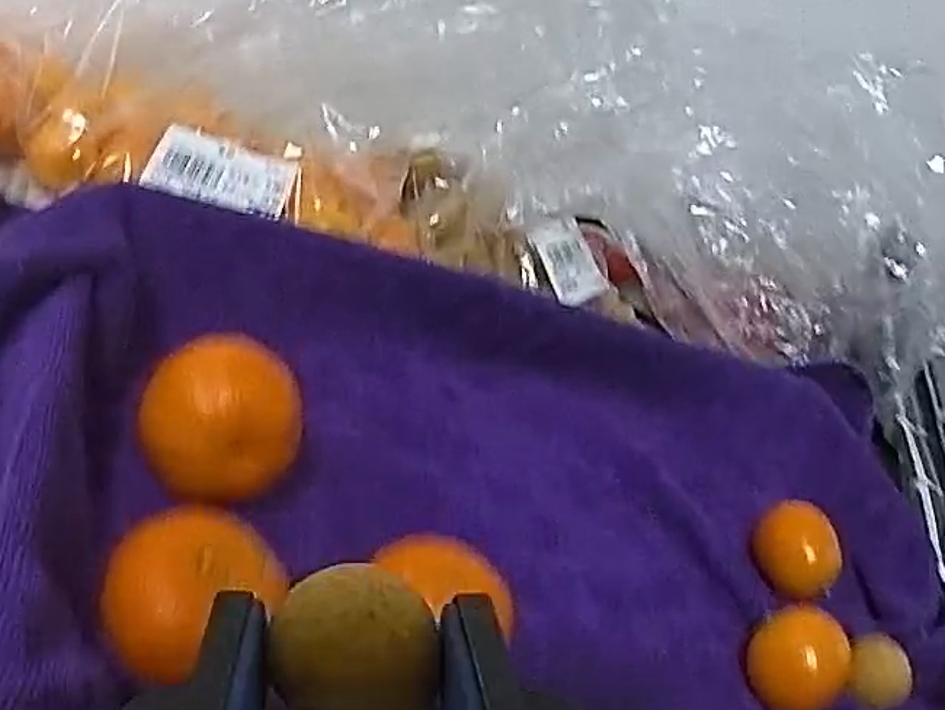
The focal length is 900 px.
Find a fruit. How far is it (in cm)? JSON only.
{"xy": [175, 560], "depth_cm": 18.0}
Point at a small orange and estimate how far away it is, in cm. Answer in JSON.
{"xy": [797, 658], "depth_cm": 24.0}
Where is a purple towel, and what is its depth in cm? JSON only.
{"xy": [611, 461], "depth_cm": 32.5}
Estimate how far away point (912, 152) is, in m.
0.348
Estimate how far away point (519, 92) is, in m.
0.402
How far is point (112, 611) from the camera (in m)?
0.179
